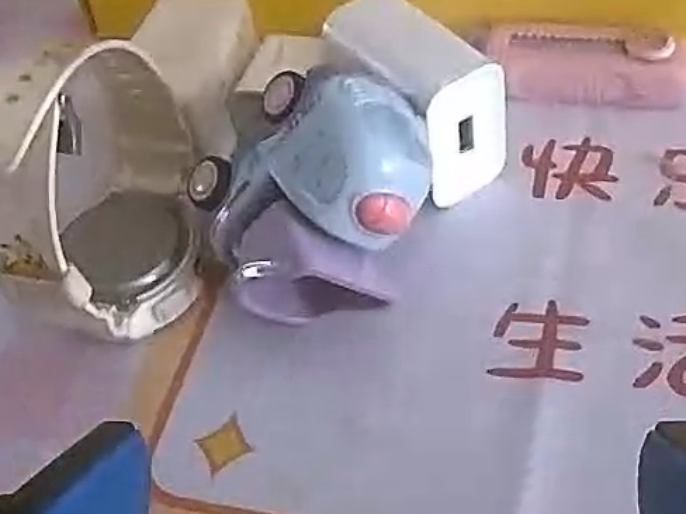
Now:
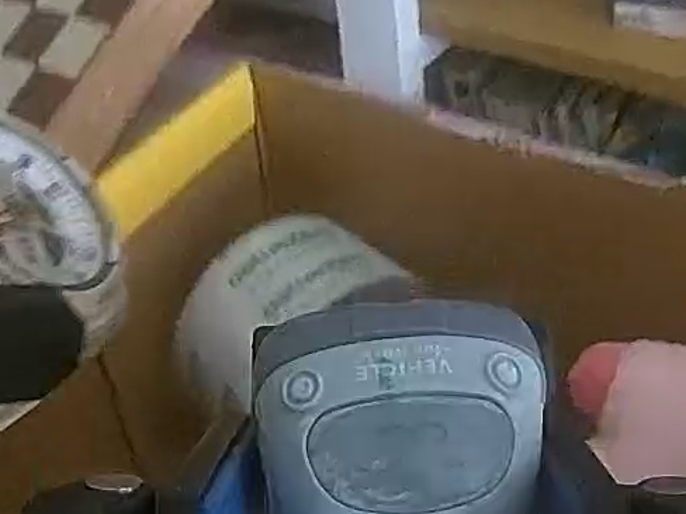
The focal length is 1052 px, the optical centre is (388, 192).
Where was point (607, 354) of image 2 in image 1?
out of view
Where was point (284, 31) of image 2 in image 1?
out of view
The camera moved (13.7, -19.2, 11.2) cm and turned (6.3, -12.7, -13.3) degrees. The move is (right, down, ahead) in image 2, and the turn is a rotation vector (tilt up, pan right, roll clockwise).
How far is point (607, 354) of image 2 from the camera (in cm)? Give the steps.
Same point in image 1: out of view, so can't triangulate
Depth by eye ≈ 29.0 cm
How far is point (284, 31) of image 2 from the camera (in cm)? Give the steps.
Same point in image 1: out of view, so can't triangulate
Depth by eye ≈ 64.6 cm
